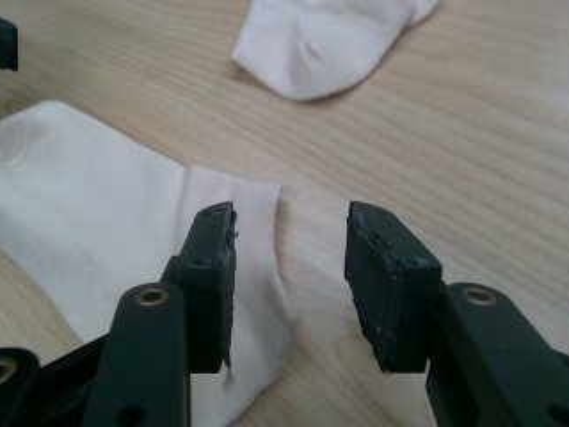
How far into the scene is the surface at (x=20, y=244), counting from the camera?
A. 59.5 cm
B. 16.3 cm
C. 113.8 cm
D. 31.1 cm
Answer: B
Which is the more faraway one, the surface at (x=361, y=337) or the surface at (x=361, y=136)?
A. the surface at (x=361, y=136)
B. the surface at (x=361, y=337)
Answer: A
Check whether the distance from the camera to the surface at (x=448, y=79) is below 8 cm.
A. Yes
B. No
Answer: B
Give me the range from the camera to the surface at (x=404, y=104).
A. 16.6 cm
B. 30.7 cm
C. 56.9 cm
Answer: A
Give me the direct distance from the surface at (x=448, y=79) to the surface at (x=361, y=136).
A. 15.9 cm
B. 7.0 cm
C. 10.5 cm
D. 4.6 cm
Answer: D
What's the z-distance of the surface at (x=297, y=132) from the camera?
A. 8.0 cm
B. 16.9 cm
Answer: B
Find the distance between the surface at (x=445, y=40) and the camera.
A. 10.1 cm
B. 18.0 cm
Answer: B
